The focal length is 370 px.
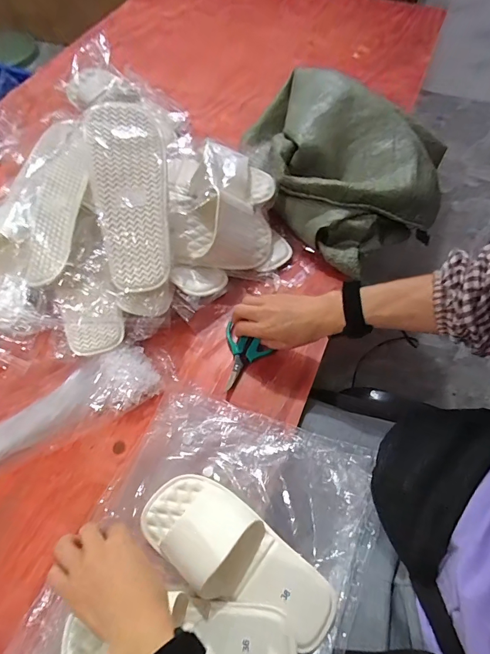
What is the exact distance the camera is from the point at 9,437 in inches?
19.18

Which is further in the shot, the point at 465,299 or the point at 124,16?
the point at 124,16

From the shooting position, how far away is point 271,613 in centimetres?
34.4

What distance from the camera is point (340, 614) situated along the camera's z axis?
0.351 metres

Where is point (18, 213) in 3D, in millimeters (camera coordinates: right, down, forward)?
(-338, -160, 592)

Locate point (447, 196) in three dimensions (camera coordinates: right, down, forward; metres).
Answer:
(0.820, -0.500, 1.557)

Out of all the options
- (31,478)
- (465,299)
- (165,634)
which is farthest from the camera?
(31,478)

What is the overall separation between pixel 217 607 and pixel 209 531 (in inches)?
3.01

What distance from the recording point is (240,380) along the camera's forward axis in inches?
20.65

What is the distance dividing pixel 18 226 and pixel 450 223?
1.523 m

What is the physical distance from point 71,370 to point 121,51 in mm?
999

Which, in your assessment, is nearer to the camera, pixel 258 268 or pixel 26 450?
pixel 26 450

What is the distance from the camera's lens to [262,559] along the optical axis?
1.268 ft

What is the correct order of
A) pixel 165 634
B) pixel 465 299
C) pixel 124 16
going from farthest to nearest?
pixel 124 16, pixel 465 299, pixel 165 634

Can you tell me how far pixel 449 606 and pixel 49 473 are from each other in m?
0.462

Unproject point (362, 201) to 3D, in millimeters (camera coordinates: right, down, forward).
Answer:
(192, -193, 628)

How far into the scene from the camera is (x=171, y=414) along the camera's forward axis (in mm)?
479

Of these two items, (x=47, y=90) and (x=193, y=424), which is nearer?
(x=193, y=424)

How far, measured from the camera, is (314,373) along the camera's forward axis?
21.10 inches

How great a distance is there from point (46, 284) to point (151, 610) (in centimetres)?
43.3

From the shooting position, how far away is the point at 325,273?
0.638 m

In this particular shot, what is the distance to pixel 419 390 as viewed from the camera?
1101mm

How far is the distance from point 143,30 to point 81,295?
97.5cm
